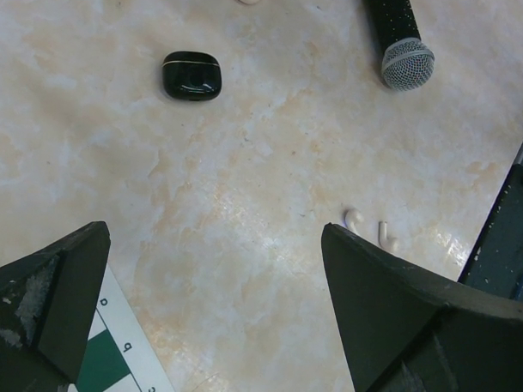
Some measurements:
**Question:** What distance is the black microphone from the robot's fingertips, in m?
**Answer:** 0.338 m

